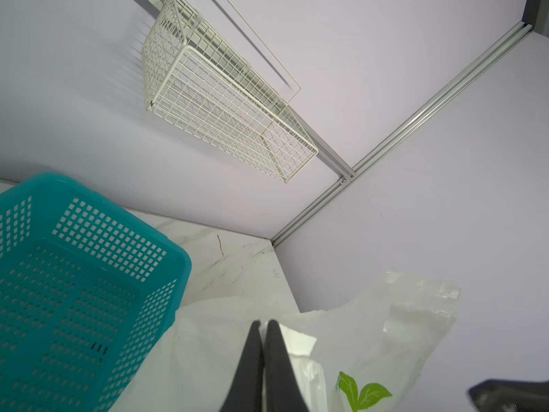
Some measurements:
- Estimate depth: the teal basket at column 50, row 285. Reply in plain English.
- It's 33.9 cm away.
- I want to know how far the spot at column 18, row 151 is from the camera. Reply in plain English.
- 36.8 cm or so.
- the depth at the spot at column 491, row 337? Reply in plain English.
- Its depth is about 55.8 cm.
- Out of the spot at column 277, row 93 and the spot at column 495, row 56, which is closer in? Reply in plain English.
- I'd say the spot at column 277, row 93.
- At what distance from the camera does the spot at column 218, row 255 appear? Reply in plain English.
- The spot at column 218, row 255 sits about 65.8 cm away.
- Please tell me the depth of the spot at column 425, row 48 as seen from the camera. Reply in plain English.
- 55.8 cm from the camera.
